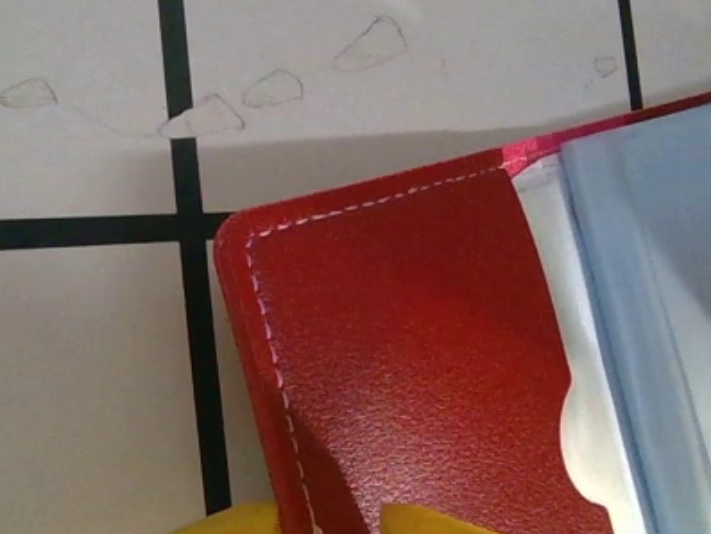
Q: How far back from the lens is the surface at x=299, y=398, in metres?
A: 0.09
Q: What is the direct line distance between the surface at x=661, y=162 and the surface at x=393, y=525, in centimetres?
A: 9
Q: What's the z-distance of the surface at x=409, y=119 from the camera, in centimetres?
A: 12
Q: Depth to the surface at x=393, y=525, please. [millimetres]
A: 82
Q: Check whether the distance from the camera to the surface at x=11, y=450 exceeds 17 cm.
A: no
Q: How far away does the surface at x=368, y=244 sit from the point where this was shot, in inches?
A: 4
